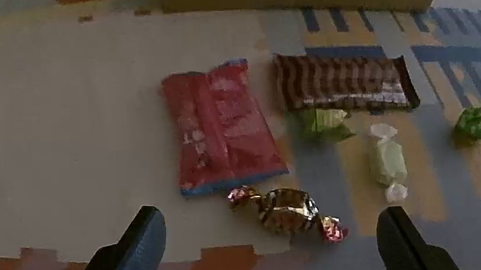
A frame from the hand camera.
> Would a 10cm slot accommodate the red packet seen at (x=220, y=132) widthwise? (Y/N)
Y
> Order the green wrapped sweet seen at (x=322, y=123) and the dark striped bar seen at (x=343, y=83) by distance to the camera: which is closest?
The nearer one is the green wrapped sweet.
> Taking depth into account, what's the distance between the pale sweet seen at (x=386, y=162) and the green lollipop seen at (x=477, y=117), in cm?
About 7cm, straight-line.
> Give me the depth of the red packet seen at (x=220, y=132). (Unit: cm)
The red packet seen at (x=220, y=132) sits about 19cm away.
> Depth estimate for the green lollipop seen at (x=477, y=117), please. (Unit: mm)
The camera is 202mm from the green lollipop seen at (x=477, y=117).
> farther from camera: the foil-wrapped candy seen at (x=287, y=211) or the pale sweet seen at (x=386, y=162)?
The pale sweet sits farther back.
